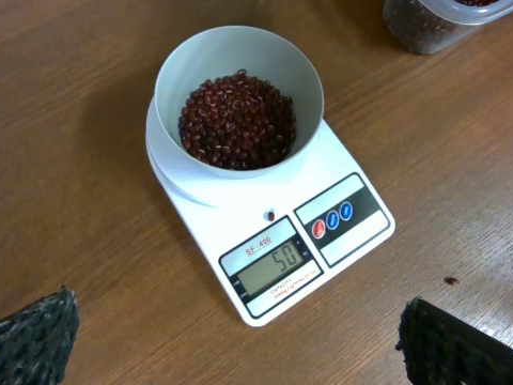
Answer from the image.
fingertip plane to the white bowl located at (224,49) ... 0.23 metres
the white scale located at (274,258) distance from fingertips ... 0.18 metres
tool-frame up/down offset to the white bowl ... up 0.05 metres
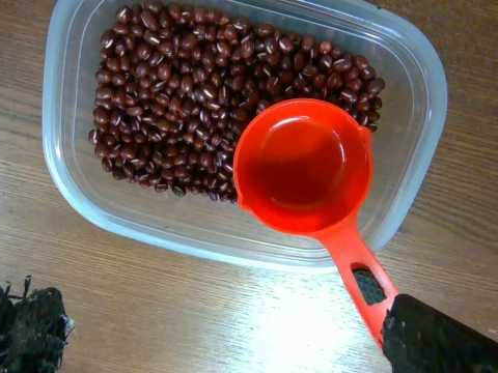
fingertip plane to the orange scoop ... 0.08 metres
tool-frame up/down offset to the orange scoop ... up 0.02 metres
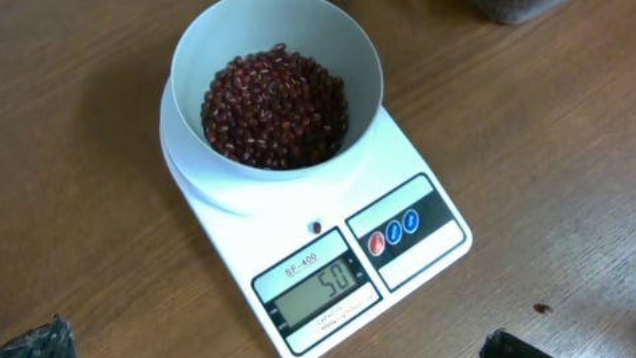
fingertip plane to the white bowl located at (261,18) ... 0.23 metres
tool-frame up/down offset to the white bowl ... up 0.05 metres
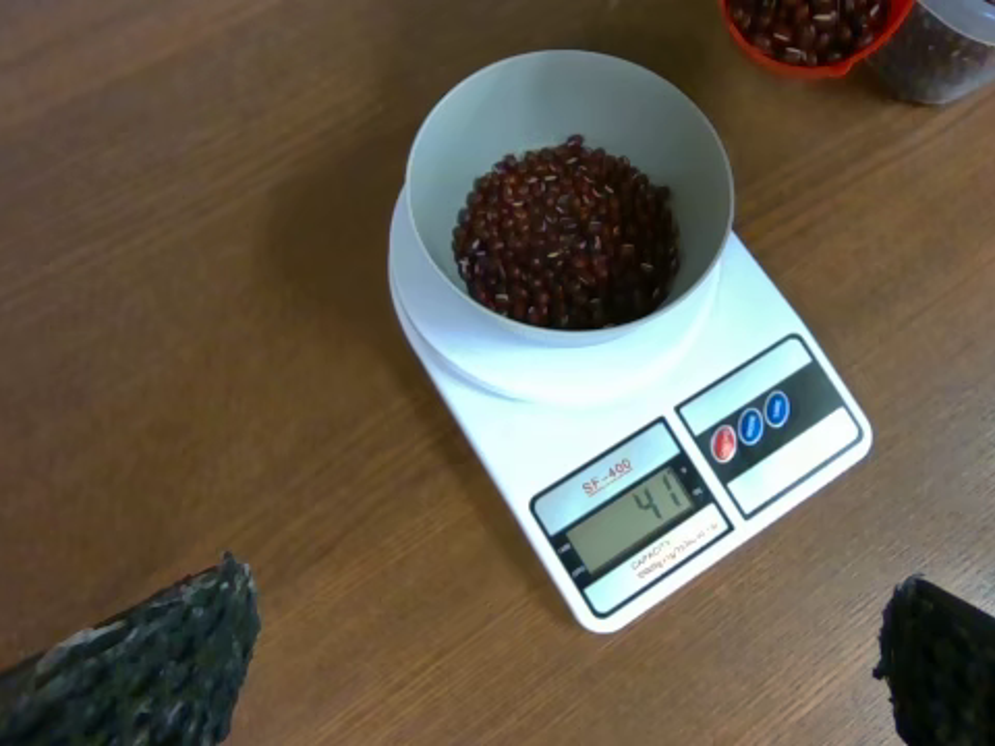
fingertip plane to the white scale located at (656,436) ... 0.17 metres
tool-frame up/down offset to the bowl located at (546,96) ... up 0.05 metres
